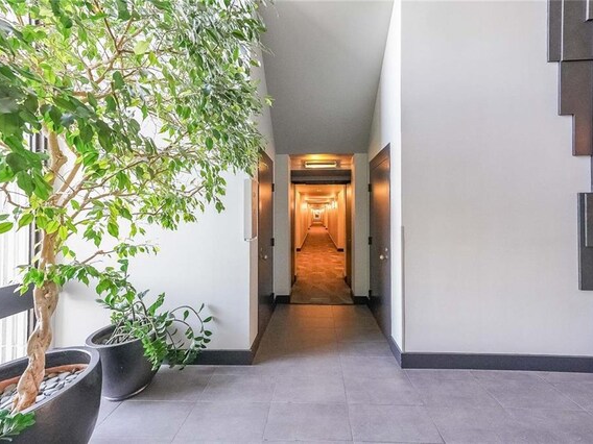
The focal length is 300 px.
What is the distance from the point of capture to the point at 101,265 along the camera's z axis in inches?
109

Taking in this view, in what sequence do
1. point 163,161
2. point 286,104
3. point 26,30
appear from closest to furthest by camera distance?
1. point 26,30
2. point 163,161
3. point 286,104

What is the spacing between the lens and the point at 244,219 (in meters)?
2.87

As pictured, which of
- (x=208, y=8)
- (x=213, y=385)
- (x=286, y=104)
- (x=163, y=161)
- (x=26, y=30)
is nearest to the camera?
(x=26, y=30)

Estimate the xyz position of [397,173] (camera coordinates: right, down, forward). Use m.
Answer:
(1.00, -0.48, 3.02)

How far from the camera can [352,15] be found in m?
3.22

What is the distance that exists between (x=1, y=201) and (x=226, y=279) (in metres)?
1.91

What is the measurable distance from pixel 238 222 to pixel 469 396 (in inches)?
93.3

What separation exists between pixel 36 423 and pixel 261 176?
280 cm

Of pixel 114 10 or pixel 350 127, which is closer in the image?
pixel 114 10

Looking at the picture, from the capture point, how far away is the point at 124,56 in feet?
4.49

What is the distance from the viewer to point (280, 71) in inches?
145

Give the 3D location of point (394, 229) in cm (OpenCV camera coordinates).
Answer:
(100, 8, 312)

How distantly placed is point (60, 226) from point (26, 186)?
1.83ft

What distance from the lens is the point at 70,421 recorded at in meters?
1.46

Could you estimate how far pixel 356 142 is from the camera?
4.72 metres

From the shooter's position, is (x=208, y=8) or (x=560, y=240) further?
(x=560, y=240)

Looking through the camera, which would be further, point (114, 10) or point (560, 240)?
point (560, 240)

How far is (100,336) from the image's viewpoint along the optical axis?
2467mm

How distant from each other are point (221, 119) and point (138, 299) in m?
2.03

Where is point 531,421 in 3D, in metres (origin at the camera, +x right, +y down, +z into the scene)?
(1.59, 1.35, 2.07)

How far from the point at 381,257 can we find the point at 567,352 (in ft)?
6.10

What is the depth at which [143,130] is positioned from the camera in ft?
8.78
